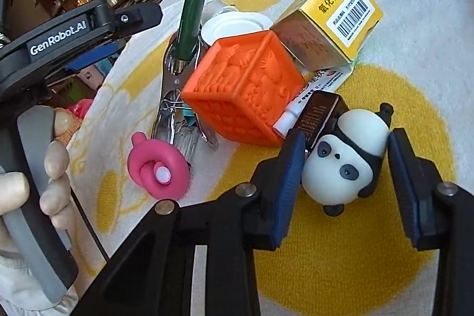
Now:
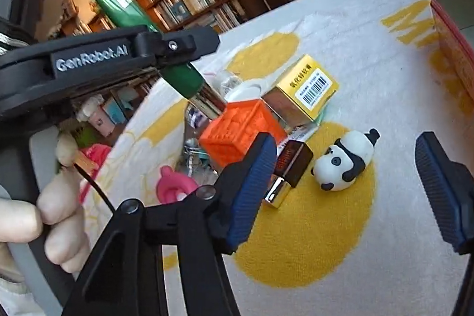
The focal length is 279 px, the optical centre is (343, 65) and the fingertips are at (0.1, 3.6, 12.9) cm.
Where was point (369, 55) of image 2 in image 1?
out of view
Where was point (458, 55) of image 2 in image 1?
out of view
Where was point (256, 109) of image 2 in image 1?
[265, 46]
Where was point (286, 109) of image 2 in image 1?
[308, 46]
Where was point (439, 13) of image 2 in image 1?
out of view
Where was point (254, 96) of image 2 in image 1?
[258, 29]
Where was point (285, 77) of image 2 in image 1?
[310, 0]
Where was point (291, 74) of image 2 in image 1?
out of view
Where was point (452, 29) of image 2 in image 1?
out of view
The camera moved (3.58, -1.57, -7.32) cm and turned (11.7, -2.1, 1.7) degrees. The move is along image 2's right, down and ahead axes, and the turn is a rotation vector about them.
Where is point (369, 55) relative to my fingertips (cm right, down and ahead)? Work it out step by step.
Match in image 1: out of view, so can't triangulate
Depth ≈ 31.5 cm
Right of the camera = (x − centre x) × depth ÷ focal length = (369 − 343) × 31.5 ÷ 279 = 2.9 cm
Down from the camera = (y − centre y) × depth ÷ focal length = (55 − 65) × 31.5 ÷ 279 = -1.1 cm
Offset = (right, down, depth) − fingertips = (2.9, -1.1, 31.5) − (0.1, 3.6, 12.9) = (2.8, -4.7, 18.6) cm
Between the fingers? no
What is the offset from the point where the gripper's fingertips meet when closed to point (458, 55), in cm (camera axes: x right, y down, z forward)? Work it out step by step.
Match in image 1: out of view, so can't triangulate
Depth ≈ 20.5 cm
Right of the camera ≈ 9.0 cm
Down from the camera ≈ -0.8 cm
Offset = (right, down, depth) − fingertips = (9.0, -0.8, 20.5) − (0.1, 3.6, 12.9) = (8.9, -4.4, 7.6) cm
Between the fingers? no
